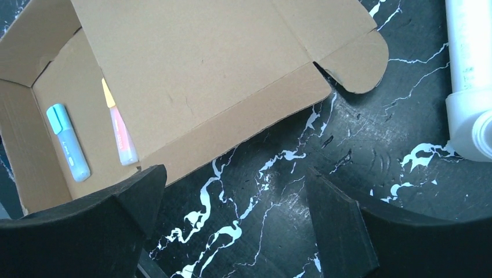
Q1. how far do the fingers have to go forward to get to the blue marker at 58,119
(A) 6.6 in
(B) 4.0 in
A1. (A) 6.6 in

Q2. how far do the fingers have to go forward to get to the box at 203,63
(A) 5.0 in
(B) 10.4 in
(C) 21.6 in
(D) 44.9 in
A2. (A) 5.0 in

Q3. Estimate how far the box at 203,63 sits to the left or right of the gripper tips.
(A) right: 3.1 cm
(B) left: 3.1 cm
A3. (B) left: 3.1 cm

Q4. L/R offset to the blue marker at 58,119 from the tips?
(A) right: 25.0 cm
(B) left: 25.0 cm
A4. (B) left: 25.0 cm

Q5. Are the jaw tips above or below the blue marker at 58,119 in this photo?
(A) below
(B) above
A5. (A) below

